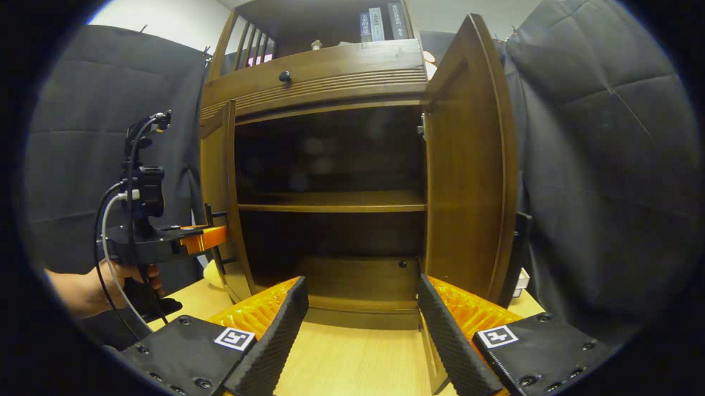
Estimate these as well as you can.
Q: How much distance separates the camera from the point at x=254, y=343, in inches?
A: 2.6
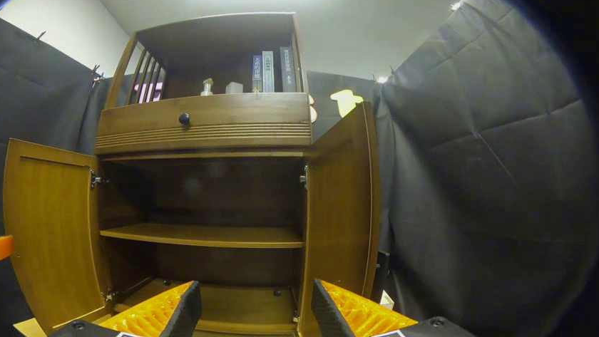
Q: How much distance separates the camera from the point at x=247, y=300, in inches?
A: 25.3
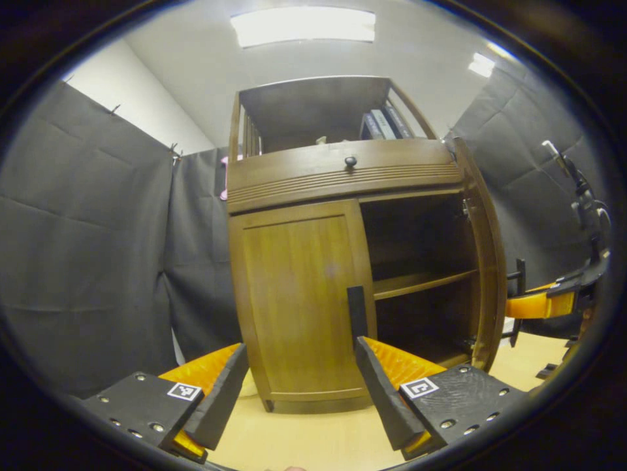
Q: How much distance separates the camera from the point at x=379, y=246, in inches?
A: 29.9
